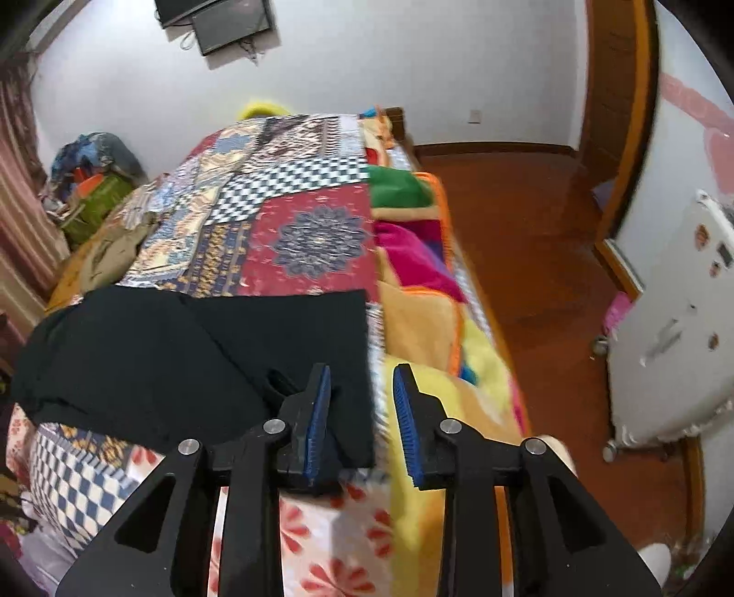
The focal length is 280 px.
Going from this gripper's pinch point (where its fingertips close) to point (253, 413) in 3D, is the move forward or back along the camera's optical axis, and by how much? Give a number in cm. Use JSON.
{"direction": "forward", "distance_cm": 5.1}

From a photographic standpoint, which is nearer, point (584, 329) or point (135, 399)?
point (135, 399)

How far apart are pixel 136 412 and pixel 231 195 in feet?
1.190

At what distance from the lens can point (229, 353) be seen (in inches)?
8.59

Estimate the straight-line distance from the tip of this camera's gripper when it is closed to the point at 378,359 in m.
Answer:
0.089

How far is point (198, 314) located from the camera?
0.824 ft

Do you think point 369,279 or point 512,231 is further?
point 512,231

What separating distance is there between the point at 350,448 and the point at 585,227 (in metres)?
1.415

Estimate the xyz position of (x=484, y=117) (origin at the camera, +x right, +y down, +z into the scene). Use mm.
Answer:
(760, -1137, 1325)

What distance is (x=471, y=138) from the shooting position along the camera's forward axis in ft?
4.754

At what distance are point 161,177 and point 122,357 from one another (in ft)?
3.527

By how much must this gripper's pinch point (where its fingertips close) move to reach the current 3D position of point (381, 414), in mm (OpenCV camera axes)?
(14, 39, 57)

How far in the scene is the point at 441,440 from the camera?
73 mm

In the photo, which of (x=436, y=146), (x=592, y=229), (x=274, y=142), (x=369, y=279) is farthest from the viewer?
(x=436, y=146)

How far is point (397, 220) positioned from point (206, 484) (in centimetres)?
35.8

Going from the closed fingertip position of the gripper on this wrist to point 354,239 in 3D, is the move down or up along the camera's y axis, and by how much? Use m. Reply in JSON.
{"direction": "up", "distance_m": 0.113}

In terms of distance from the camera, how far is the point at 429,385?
198 millimetres

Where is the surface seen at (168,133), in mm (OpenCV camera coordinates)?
(-1139, -1023, 1177)

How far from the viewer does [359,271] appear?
0.300 meters

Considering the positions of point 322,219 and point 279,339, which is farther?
point 322,219

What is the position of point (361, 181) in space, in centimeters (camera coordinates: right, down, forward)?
(0.4, -17.8, 38.3)

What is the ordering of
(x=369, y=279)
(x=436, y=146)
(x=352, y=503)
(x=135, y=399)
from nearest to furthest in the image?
(x=352, y=503)
(x=135, y=399)
(x=369, y=279)
(x=436, y=146)

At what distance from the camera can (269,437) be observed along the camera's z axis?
0.232ft

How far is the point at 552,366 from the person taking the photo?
68.2cm

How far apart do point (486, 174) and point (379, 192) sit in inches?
50.73

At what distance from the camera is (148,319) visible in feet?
0.801

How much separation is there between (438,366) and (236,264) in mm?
260
